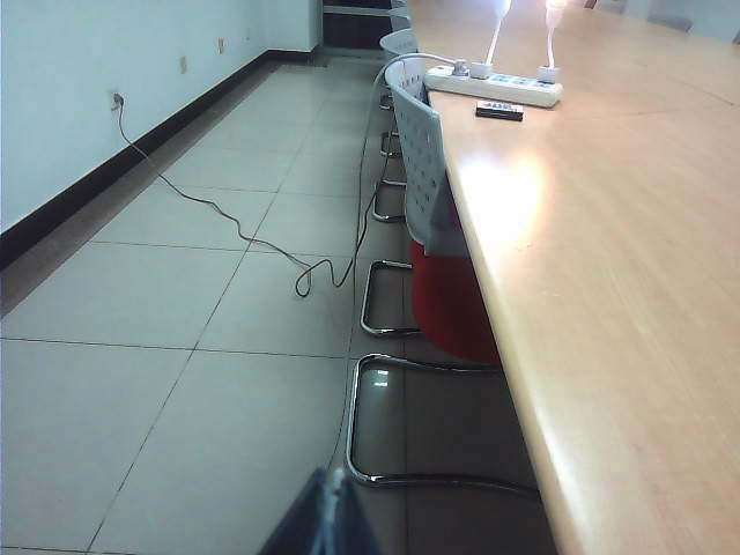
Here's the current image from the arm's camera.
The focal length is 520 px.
**Guess how far point x=643, y=60 is from the lens. In metres, please. Round it.**
1.5 m

**Guess how far point x=426, y=232 is from the lens. In metres, please. Round it.**
0.8 m

**Guess how far point x=230, y=78 is from the lens. In metres, please. Round it.**
4.1 m

**Guess how far point x=568, y=392 is from the lens. In metres, please. Round it.**
0.3 m

**Guess how far point x=716, y=82 is from the lens. In metres, please. Round it.**
1.2 m

